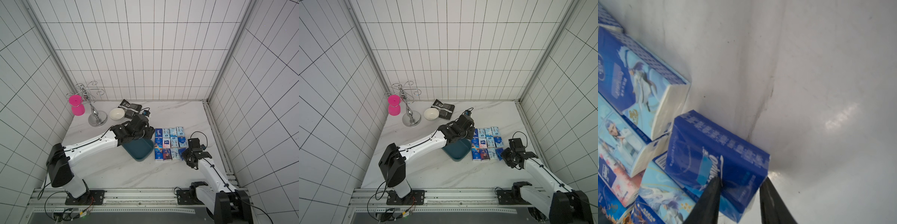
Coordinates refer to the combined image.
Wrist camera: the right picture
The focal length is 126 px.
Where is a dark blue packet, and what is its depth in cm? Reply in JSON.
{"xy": [716, 154], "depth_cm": 8.3}
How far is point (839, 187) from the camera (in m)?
0.09
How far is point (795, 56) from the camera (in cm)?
7.8
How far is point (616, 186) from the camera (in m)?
0.14
